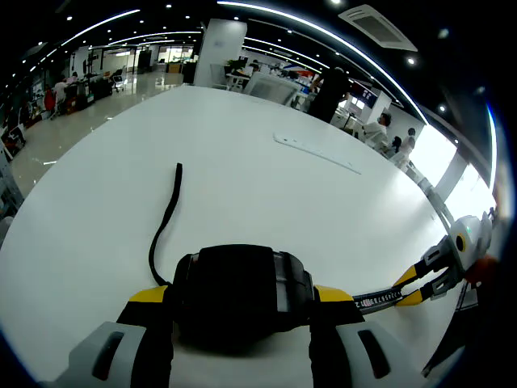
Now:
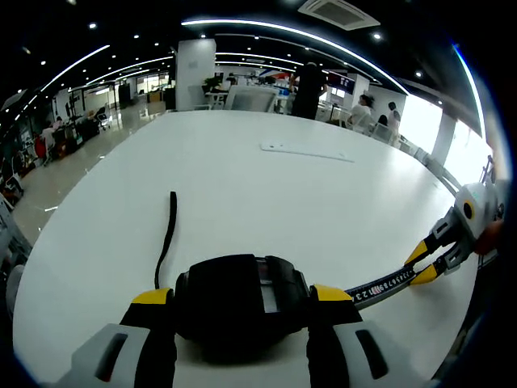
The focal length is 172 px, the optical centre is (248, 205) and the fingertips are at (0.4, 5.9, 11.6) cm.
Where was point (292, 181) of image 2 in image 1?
[299, 178]
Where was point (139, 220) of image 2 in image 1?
[141, 187]
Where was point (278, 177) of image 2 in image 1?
[286, 171]
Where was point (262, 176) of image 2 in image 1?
[271, 167]
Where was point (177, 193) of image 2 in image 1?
[183, 166]
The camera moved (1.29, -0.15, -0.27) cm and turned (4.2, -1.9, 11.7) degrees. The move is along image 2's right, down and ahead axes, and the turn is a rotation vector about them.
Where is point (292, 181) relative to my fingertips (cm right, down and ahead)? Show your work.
In image 1: (299, 178)
Lens distortion: small
With the camera's turn undone = (299, 178) rotated by (-4.2, 1.9, -11.7) degrees = (299, 180)
Disparity in x = 299 - 292 = 7 px, too small to triangulate
Depth ≈ 29.7 cm
Right of the camera ≈ 7.9 cm
Down from the camera ≈ -4.3 cm
From the fingertips = (right, down, depth) - fingertips = (7.9, -4.3, 29.7) - (0.4, 5.9, 11.6) = (7.5, -10.2, 18.1) cm
Would closing now pinch that exact spot? no
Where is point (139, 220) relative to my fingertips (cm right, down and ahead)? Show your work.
In image 1: (141, 187)
Lens distortion: large, but it mostly cancels out here
With the camera's turn undone = (141, 187) rotated by (-4.2, 1.9, -11.7) degrees = (149, 221)
Disparity in x = 149 - 139 = 10 px
Pixels from centre = 149 - 248 = -99 px
Depth = (focal length × move right - pixels from centre × move ahead) / disparity = (172 × 1.29 - (-99) × (-0.27)) / 10 = (221.88 - 26.73) / 10 = 195.15 / 10 = 19.5 cm
Right of the camera ≈ -14.6 cm
Down from the camera ≈ 2.0 cm
From the fingertips = (right, down, depth) - fingertips = (-14.6, 2.0, 19.5) - (0.4, 5.9, 11.6) = (-15.0, -3.9, 7.9) cm
Would closing now pinch that exact spot? no
